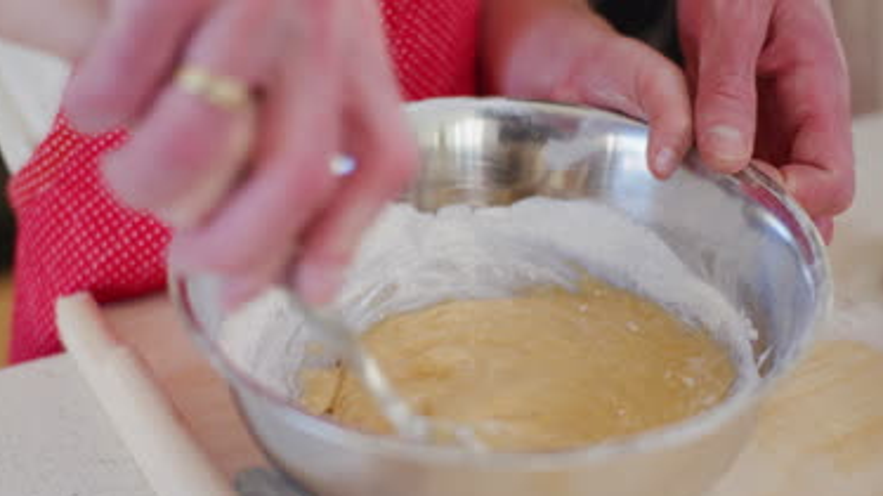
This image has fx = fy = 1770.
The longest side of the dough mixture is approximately 18.1 centimeters.
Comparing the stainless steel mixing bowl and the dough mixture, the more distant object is the dough mixture.
